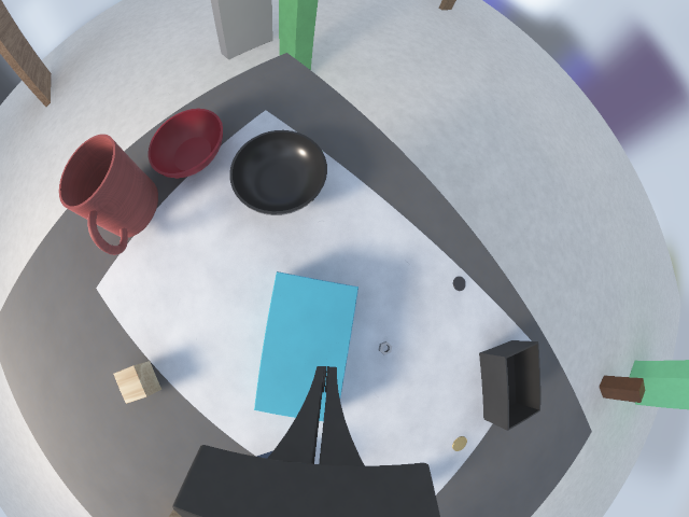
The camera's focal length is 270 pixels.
Depth estimate for the box located at x=303, y=340, please.
A) 0.237 m
B) 0.453 m
C) 0.124 m
D) 0.865 m
A
Depth ordering question: the coin located at x=459, y=283 in front of the mug located at x=116, y=195 relative to the camera?
A) No
B) Yes
A
Which of the bowl located at x=278, y=172 and the cube located at x=137, y=381 is at the greater distance from the camera?
A) the bowl
B) the cube
A
What is the depth separation between the nut located at x=389, y=348 and the spot at pixel x=484, y=234, the farther of the two?
A) 1.002 m
B) 0.596 m
A
What's the distance between the cube located at x=137, y=381 and the nut located at x=389, y=348?
A) 0.073 m
B) 0.037 m
C) 0.143 m
D) 0.278 m
D
Tell me how far into the scene the bin located at x=518, y=382 sits, measured from the camera.
A) 0.142 m
B) 0.291 m
C) 0.069 m
D) 0.034 m
B
